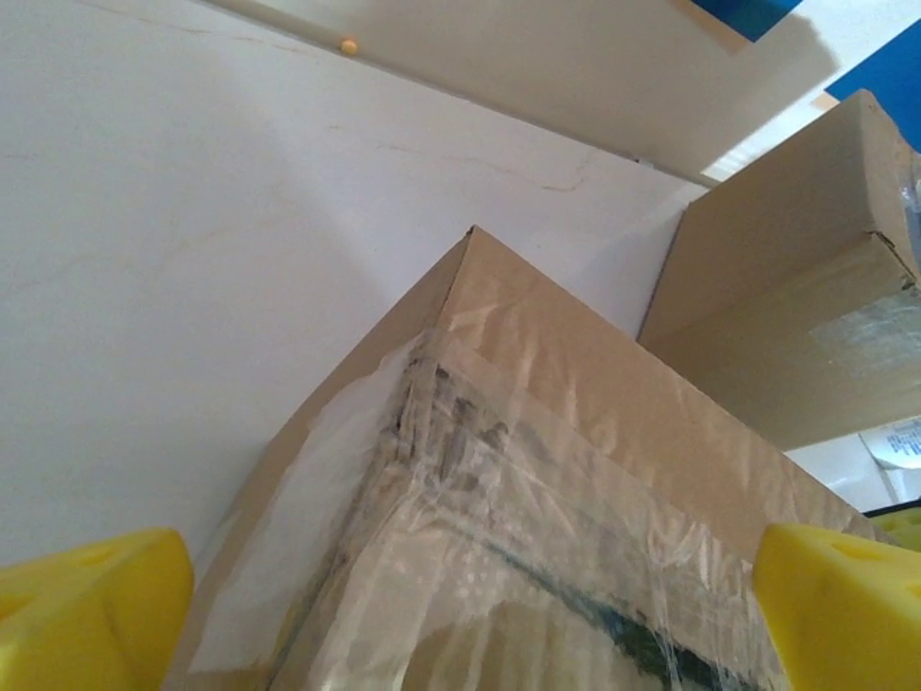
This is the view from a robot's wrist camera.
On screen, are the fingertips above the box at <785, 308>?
no

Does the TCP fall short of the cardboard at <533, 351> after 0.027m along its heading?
yes

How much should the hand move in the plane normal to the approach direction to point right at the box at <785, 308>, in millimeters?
193mm right, 56mm down

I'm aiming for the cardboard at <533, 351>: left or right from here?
right

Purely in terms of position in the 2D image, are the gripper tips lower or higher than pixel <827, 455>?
lower

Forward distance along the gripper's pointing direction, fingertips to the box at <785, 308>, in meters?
approx. 0.249m

